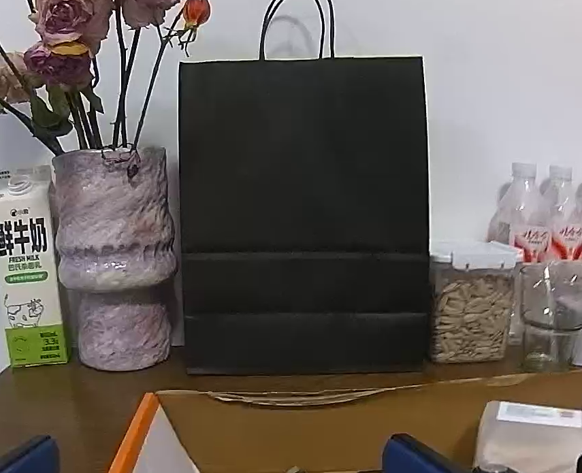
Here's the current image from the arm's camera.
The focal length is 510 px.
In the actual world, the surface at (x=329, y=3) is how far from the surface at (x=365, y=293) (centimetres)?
36 centimeters.
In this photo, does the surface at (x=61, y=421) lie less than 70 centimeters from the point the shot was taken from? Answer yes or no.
Yes.
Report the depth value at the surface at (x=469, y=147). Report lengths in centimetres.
62 centimeters.
